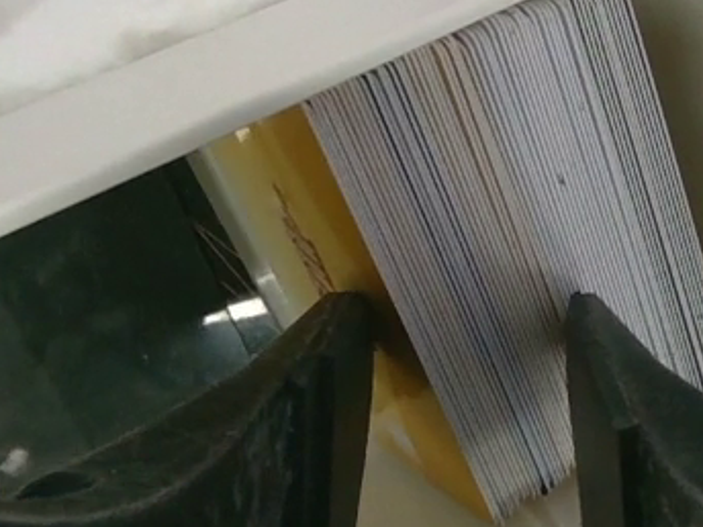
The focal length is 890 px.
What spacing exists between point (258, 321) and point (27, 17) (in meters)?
0.073

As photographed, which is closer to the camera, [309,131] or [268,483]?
[268,483]

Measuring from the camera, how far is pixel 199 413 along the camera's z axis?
98mm

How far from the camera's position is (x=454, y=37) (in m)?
0.126

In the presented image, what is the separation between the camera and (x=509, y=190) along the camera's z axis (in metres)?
0.136

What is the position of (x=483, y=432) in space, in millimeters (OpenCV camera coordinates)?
(22, 28, 149)

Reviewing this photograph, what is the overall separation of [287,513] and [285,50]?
0.070m

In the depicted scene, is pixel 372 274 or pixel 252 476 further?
pixel 372 274

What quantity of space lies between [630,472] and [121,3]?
131 mm

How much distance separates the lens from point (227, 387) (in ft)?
0.345

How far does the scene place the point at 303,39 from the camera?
13.6 cm

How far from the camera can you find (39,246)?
17.7 cm

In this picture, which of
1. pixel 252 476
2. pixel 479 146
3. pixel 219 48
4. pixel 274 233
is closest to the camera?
pixel 252 476

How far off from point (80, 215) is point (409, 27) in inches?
3.33

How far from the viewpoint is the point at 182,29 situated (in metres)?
0.172

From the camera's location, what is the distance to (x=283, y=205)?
0.162 m

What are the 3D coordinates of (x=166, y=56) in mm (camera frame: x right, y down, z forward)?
(-33, -38, 165)
